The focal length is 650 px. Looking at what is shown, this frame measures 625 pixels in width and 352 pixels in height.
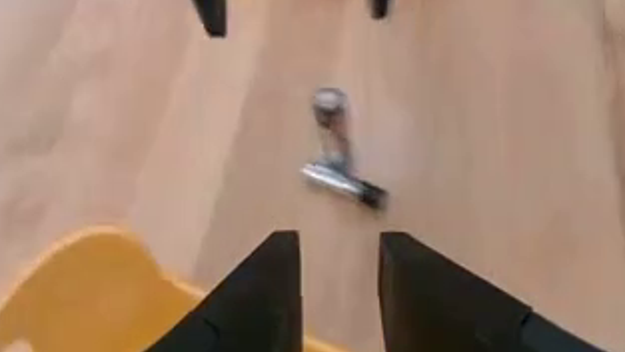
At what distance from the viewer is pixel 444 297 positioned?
0.268ft

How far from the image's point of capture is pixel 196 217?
0.325 meters

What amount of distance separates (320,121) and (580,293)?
13.2 centimetres

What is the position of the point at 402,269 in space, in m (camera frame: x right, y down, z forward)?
(0.012, 0.013, 0.092)

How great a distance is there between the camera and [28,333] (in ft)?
0.768

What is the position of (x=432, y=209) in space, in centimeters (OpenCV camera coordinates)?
(5.6, 1.5, 30.7)

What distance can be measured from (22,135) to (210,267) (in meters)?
0.156

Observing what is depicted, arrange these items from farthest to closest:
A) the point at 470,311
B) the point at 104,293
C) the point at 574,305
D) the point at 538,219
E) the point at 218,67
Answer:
1. the point at 218,67
2. the point at 538,219
3. the point at 574,305
4. the point at 104,293
5. the point at 470,311

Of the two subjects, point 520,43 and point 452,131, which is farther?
point 520,43

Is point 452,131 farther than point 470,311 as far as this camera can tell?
Yes

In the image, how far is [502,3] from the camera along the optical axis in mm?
374

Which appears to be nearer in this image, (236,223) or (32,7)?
(236,223)

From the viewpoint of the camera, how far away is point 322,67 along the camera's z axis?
0.368 meters

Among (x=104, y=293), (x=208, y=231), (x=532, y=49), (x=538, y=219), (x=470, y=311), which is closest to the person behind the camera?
(x=470, y=311)

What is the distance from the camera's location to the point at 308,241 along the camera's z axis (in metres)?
0.308

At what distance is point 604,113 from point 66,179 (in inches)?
11.11

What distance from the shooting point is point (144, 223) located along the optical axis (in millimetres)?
328

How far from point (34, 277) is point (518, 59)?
26.1 centimetres

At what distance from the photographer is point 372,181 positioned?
0.322 metres

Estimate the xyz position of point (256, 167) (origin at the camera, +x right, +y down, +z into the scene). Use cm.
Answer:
(-3.0, -0.5, 33.7)

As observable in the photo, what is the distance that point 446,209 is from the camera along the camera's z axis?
0.306 m

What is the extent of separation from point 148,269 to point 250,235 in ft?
0.229

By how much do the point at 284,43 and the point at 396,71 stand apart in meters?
0.072
